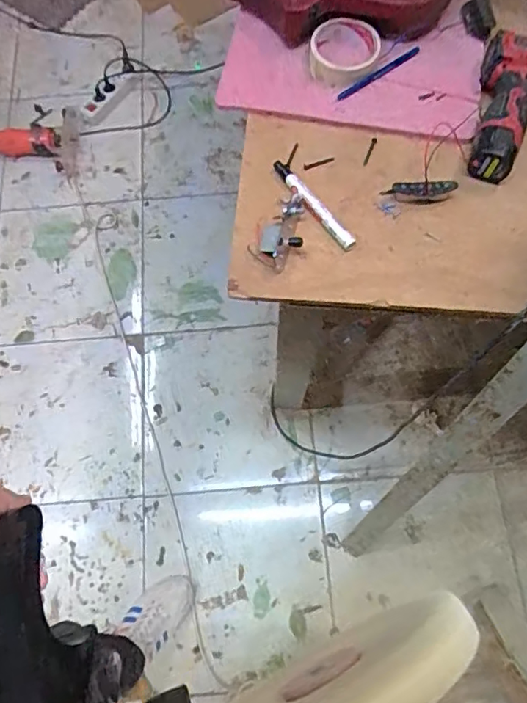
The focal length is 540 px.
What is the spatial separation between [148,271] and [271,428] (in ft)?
1.70

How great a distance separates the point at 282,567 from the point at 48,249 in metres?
0.99

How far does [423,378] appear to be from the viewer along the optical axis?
1.30 m

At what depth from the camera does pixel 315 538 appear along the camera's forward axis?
1186 millimetres

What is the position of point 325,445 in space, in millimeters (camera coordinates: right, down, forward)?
(143, 216, 1248)

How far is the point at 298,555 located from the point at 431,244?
0.80m

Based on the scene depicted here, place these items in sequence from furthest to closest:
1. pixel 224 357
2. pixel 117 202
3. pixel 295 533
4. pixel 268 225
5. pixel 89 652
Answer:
pixel 117 202, pixel 224 357, pixel 295 533, pixel 268 225, pixel 89 652

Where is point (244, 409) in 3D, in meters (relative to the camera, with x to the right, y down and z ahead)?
(-0.045, 0.140, 1.293)

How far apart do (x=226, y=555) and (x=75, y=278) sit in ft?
2.57

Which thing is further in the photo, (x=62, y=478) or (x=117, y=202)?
(x=117, y=202)

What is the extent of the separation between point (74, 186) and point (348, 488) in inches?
42.74

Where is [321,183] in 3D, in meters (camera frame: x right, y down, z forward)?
(0.070, -0.204, 0.655)

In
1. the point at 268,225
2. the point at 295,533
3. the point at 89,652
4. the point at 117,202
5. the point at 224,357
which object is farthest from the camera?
the point at 117,202

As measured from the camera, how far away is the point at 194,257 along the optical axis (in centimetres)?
141.0

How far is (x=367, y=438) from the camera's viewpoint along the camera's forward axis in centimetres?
123.9

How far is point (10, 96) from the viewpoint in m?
1.67

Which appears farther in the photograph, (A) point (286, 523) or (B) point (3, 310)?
(B) point (3, 310)

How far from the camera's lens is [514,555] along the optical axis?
114.3 cm

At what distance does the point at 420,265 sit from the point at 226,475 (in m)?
0.78

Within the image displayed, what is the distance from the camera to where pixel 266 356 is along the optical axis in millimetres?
1330

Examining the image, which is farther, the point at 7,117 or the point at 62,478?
the point at 7,117

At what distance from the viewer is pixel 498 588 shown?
1143 mm

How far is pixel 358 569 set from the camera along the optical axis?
3.795 feet
